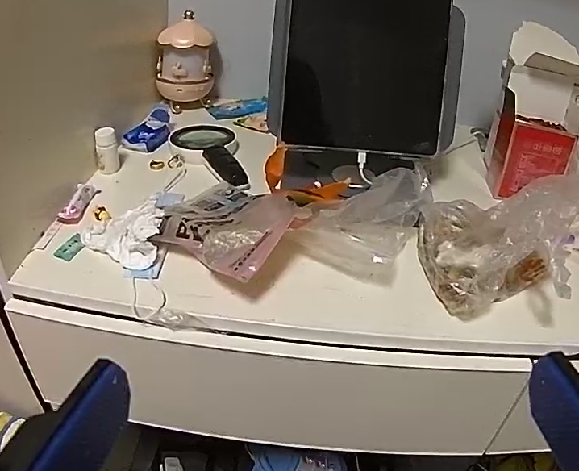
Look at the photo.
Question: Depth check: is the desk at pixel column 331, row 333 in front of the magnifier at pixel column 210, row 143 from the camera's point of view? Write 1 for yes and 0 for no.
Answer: 1

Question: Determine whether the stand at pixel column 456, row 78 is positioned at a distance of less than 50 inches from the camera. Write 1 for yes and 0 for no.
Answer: 1

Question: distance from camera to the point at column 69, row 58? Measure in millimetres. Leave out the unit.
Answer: 552

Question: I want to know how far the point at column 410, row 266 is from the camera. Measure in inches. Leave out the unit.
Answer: 21.7

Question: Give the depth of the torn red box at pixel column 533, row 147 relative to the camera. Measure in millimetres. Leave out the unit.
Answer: 639

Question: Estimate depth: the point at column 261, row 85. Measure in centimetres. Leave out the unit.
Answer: 93.5

